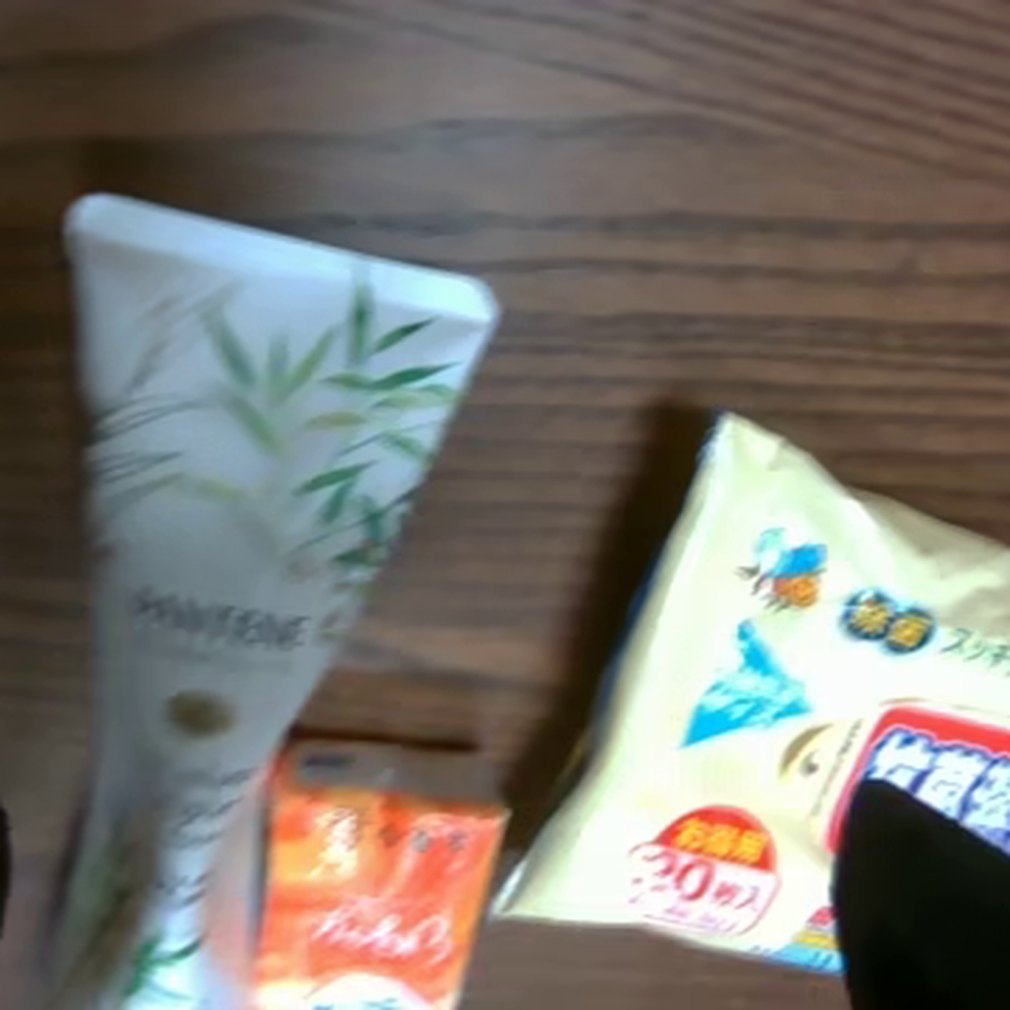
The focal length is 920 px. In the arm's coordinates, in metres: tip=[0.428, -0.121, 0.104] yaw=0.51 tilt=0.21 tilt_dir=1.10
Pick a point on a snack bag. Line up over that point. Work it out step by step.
Snack bag: at (859, 646)
Spot straight below the gripper: (327, 563)
Offset right in the image: about 0.119 m
Offset up in the image: about -0.032 m
Image right, in the arm's axes = (cos(yaw), sin(yaw)) = (cos(0.51), sin(0.51)) = (0.873, 0.488)
Image up, in the arm's axes = (-sin(yaw), cos(yaw)) = (-0.488, 0.873)
Move = offset right * image right + offset up * image up = 0.119 * (0.873, 0.488) + (-0.032) * (-0.488, 0.873) = (0.120, 0.030) m
Target = tip + move = (0.428, -0.121) + (0.120, 0.030) = (0.548, -0.091) m
Length of the move = sqrt(0.120^2 + 0.030^2) = 0.124 m
Lined up to begin with (within 0.02 m)? 0.124 >= 0.02, so no
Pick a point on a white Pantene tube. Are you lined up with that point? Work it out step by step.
White Pantene tube: at (279, 354)
Spot straight below the gripper: (327, 563)
Offset right in the image: about -0.006 m
Offset up in the image: about 0.036 m
Image right, in the arm's axes = (cos(yaw), sin(yaw)) = (cos(0.51), sin(0.51)) = (0.873, 0.488)
Image up, in the arm's axes = (-sin(yaw), cos(yaw)) = (-0.488, 0.873)
Move = offset right * image right + offset up * image up = -0.006 * (0.873, 0.488) + 0.036 * (-0.488, 0.873) = (-0.023, 0.028) m
Target = tip + move = (0.428, -0.121) + (-0.023, 0.028) = (0.405, -0.093) m
Length of the move = sqrt((-0.023)^2 + 0.028^2) = 0.036 m
Lined up (within 0.02 m)? 0.036 >= 0.02, so no
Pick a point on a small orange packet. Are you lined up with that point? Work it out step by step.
Small orange packet: at (385, 812)
Spot straight below the gripper: (327, 563)
Offset right in the image: about 0.012 m
Offset up in the image: about -0.064 m
Image right, in the arm's axes = (cos(yaw), sin(yaw)) = (cos(0.51), sin(0.51)) = (0.873, 0.488)
Image up, in the arm's axes = (-sin(yaw), cos(yaw)) = (-0.488, 0.873)
Move = offset right * image right + offset up * image up = 0.012 * (0.873, 0.488) + (-0.064) * (-0.488, 0.873) = (0.042, -0.050) m
Target = tip + move = (0.428, -0.121) + (0.042, -0.050) = (0.470, -0.171) m
Length of the move = sqrt(0.042^2 + (-0.050)^2) = 0.065 m
Lined up (within 0.02 m)? 0.065 >= 0.02, so no
